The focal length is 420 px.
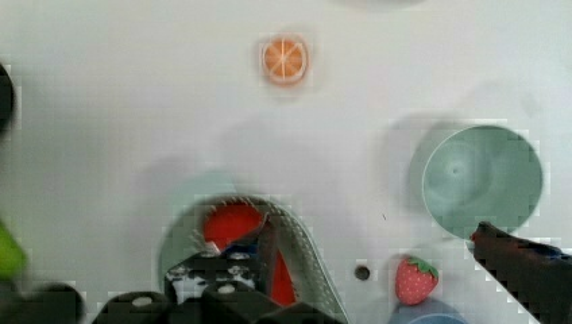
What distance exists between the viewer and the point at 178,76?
0.472 m

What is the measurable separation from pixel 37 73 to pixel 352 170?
37.3cm

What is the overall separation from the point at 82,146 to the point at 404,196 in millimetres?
361

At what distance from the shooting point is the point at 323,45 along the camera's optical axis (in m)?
0.479

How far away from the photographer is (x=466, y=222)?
17.94 inches

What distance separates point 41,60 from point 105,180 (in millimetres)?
158

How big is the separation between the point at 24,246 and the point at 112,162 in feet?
0.438

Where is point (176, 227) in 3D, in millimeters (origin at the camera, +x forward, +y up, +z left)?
(457, -77, 127)

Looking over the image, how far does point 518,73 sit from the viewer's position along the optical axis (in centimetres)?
48.0

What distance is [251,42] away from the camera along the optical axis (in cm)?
47.7

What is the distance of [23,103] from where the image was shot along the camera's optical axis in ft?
1.535

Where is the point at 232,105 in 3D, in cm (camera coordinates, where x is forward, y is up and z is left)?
(47.0, 5.8, 6.7)

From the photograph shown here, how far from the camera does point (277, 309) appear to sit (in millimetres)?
92

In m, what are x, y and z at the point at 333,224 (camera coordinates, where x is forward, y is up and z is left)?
(0.470, -0.076, -0.047)

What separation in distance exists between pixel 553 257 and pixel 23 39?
54.3 centimetres

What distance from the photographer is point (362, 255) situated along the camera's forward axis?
1.535 feet

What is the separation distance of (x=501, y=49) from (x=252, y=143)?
1.001 feet

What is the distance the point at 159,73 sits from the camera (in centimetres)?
47.2
